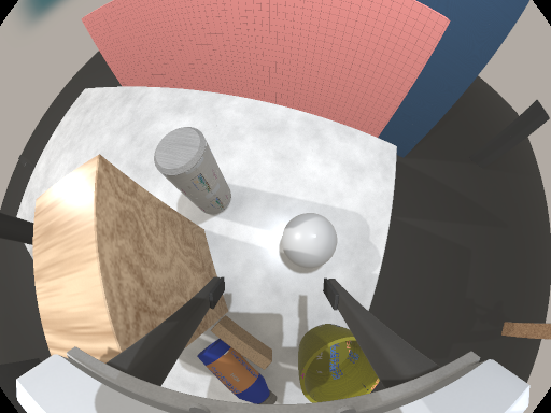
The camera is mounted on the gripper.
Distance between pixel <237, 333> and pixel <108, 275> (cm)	18.5
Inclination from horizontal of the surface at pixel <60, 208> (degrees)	0
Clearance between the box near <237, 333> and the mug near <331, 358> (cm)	3.0
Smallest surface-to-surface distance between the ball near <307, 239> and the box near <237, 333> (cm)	11.0
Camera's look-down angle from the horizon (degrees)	72
